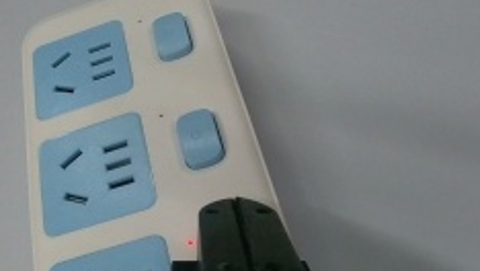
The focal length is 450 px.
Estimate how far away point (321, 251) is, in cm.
13.5
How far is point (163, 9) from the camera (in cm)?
15.2
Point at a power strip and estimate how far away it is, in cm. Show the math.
Pixel: (142, 140)
Endpoints: (30, 210), (252, 136)
Size in pixels = sqrt((252 - 30)^2 + (210 - 136)^2) = 234 px
True size: about 6.7 cm
Depth = focal length * true size / size in pixels = 450 * 6.7 / 234 = 12.9 cm
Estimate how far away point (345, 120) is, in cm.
15.0
